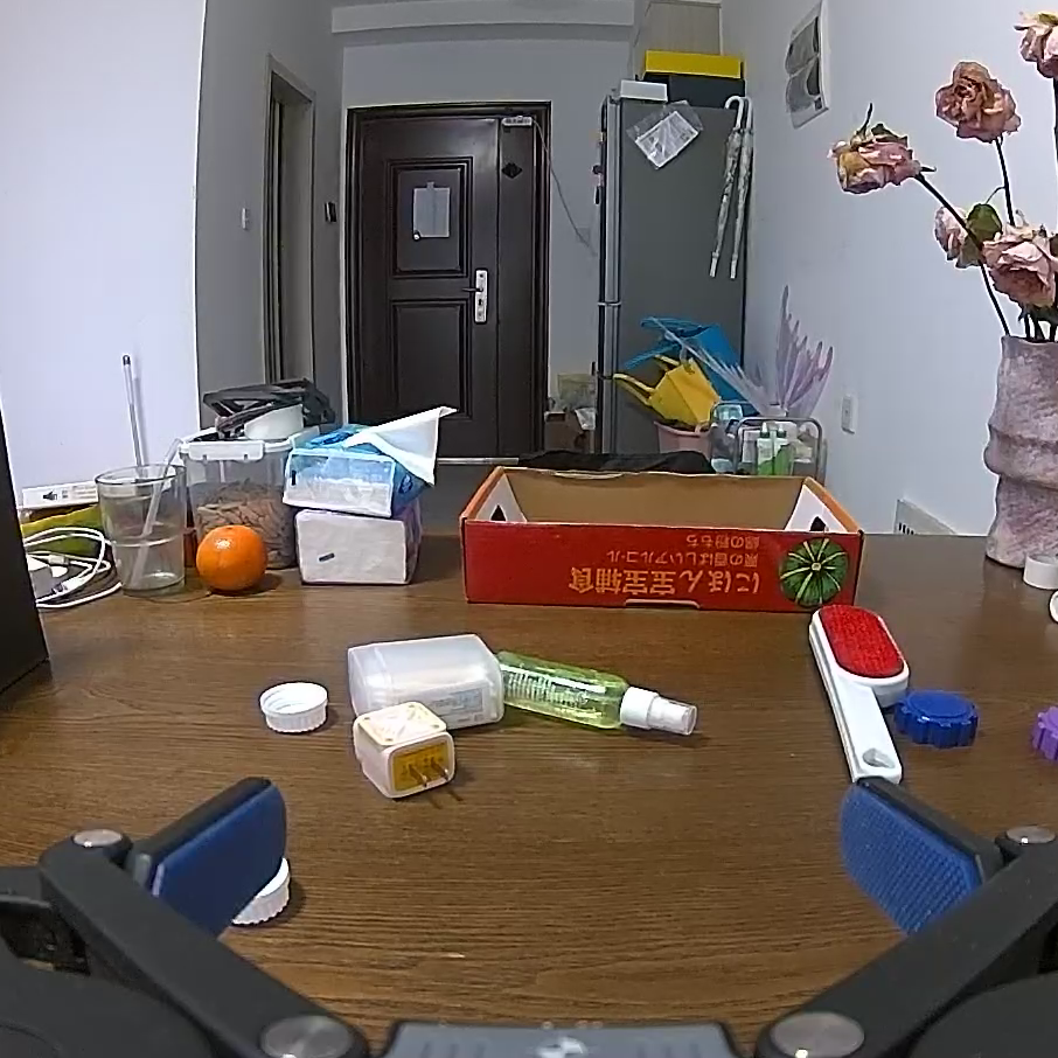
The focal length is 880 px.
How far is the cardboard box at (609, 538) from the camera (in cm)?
71.5
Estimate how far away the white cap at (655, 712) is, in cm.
50.3
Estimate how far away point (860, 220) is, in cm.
200.8
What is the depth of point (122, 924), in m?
0.073
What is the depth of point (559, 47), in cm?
437.5
